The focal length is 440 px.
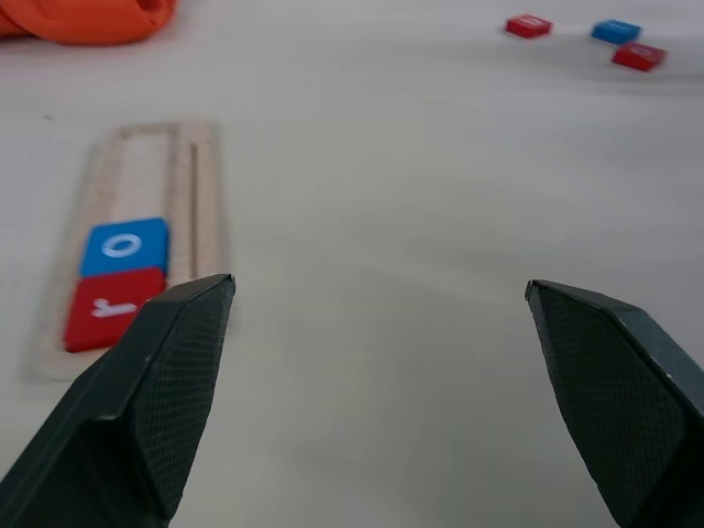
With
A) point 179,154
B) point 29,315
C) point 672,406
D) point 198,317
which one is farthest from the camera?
point 179,154

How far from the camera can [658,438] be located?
61 millimetres

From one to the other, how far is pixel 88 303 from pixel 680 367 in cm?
17.9

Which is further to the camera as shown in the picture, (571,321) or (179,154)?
(179,154)

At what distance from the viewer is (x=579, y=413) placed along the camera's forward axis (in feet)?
0.26

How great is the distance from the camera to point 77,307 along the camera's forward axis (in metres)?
0.16

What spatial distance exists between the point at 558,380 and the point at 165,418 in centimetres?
7.6

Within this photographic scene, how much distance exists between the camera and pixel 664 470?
6.0 centimetres

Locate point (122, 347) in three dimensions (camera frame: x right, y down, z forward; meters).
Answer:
(-0.035, 0.012, 0.065)

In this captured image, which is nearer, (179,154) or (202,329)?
(202,329)

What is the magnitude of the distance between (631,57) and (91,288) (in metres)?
0.39

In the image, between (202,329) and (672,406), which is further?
(202,329)

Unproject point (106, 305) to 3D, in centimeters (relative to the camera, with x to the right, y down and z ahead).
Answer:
(-9.3, 1.4, 16.3)

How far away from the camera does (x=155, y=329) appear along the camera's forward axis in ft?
0.22

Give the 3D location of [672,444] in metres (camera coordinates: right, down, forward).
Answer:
(0.044, 0.025, 0.059)

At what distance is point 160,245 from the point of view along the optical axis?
0.609 feet

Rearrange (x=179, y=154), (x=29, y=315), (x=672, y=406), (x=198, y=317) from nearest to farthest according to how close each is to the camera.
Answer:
(x=672, y=406) → (x=198, y=317) → (x=29, y=315) → (x=179, y=154)

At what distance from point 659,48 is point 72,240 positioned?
43.4cm

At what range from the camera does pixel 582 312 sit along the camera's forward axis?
0.08 m

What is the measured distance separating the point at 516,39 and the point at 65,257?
38.7 cm

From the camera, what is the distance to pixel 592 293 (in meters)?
0.09

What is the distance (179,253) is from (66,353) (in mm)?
57

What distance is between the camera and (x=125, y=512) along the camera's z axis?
62 mm
